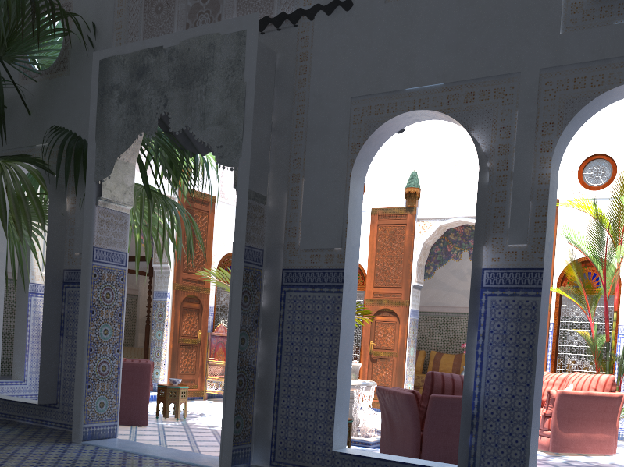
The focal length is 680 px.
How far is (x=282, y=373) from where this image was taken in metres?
3.69

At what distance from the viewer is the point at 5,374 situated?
9146 mm

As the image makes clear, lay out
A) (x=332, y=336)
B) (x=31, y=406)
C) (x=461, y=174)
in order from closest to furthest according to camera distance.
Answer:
(x=332, y=336) < (x=31, y=406) < (x=461, y=174)

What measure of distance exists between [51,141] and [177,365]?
3.69m

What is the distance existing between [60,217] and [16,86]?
991 millimetres

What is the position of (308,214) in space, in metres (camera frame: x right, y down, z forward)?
(-0.02, -0.10, 3.77)

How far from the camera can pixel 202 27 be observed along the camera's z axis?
3.99 m

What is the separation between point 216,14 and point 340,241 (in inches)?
65.1

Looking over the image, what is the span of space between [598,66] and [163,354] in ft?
19.8

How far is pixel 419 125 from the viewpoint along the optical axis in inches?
343

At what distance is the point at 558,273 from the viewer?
751 cm

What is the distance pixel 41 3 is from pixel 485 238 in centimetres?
376

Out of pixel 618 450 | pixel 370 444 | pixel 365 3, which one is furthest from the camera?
pixel 618 450

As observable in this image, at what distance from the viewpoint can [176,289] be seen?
8.02 meters

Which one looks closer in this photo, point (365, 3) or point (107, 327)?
point (365, 3)

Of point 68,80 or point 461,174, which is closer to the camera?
point 68,80

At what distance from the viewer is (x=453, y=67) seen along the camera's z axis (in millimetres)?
3473

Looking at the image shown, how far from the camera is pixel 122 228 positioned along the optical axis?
4.44 meters

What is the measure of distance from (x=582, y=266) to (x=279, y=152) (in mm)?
4707

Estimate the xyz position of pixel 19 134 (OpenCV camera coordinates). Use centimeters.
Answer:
(-214, -71, 520)

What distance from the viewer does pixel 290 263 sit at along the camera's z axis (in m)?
3.78

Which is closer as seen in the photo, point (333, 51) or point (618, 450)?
point (333, 51)

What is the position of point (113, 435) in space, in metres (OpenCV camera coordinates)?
(-1.28, 1.29, 4.24)
